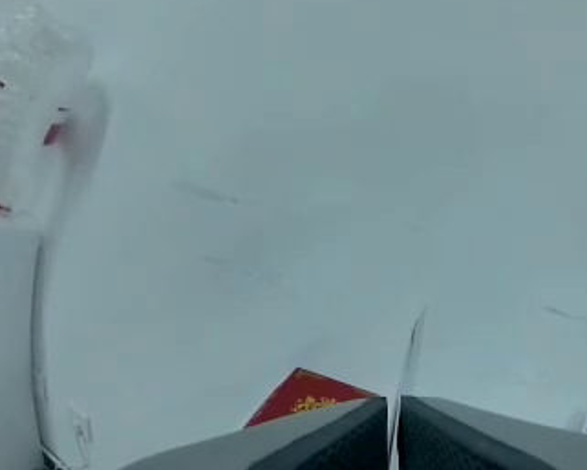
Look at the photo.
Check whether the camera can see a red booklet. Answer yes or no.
Yes
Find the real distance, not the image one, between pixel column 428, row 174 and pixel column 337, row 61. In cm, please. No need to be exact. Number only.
31
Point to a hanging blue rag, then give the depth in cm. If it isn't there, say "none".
none
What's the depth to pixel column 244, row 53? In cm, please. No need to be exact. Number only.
59
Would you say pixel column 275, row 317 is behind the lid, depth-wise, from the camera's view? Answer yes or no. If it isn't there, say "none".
none
